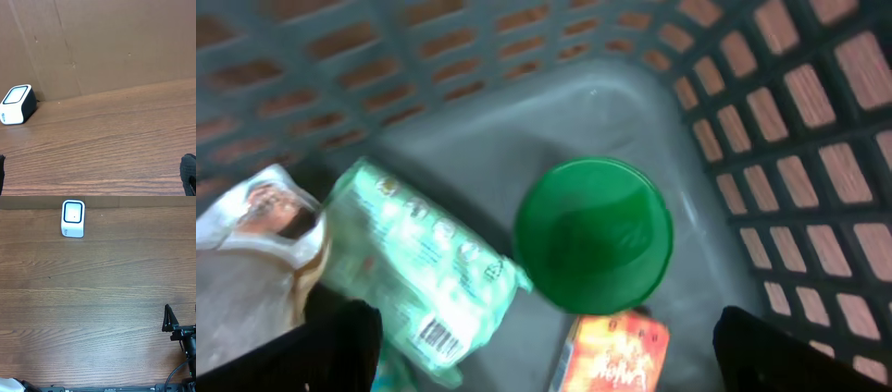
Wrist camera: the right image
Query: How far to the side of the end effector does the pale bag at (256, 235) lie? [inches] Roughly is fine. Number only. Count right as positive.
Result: -5
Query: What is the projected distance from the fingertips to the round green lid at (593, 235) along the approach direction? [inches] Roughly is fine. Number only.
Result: 2
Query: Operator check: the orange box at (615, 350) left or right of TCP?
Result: right
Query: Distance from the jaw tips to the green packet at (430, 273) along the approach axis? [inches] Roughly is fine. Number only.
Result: 3
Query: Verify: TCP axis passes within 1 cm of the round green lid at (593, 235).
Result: Nope.
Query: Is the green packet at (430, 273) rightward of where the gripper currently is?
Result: Nope.
